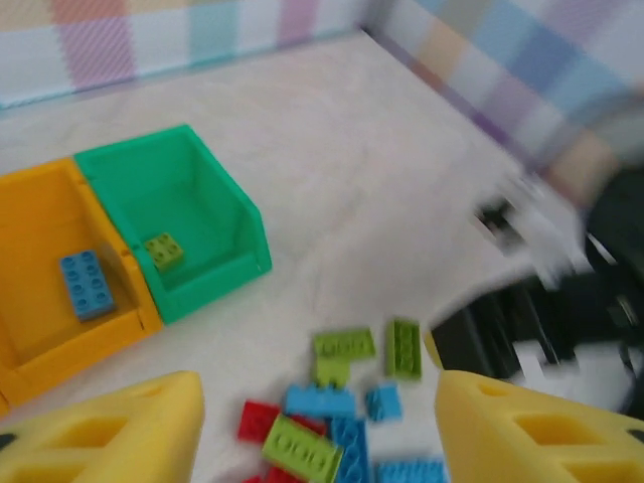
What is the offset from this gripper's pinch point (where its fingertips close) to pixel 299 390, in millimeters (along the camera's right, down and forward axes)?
(-16, 97, 259)

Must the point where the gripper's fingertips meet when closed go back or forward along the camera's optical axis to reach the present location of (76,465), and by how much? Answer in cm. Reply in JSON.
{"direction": "back", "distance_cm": 3.7}

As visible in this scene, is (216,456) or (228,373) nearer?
(216,456)

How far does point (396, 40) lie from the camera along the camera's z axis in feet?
2.77

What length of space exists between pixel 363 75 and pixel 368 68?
29 mm

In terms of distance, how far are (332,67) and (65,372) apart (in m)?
0.62

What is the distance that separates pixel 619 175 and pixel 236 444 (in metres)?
0.34

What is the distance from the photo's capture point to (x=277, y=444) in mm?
322

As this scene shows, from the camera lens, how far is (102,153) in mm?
383

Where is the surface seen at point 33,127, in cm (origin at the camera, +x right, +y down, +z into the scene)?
(-34.5, -14.1, 47.8)

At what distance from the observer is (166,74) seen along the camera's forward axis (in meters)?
0.60

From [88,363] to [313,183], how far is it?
336 mm

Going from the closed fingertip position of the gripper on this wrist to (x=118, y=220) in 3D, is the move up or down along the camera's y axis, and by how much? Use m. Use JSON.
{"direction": "up", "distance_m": 0.055}

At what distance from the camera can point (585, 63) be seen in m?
0.62

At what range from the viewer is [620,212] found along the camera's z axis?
18.5cm

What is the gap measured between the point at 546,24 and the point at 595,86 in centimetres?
12.6

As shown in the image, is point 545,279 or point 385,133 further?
point 385,133

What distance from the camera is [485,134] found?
2.584ft

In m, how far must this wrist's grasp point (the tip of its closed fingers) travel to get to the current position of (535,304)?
0.21

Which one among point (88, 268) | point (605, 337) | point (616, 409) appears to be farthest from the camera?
point (616, 409)

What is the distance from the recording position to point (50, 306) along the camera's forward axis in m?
0.36

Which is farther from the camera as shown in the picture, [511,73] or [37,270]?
[511,73]

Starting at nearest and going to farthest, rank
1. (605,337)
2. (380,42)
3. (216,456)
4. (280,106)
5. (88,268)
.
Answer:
(605,337) → (216,456) → (88,268) → (280,106) → (380,42)

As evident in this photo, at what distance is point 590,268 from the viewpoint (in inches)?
10.12

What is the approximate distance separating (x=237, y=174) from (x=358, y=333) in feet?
0.84

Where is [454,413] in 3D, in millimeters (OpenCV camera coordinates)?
(29, 36, 82)

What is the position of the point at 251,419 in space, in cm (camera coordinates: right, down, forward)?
(-5.6, 15.1, 33.8)
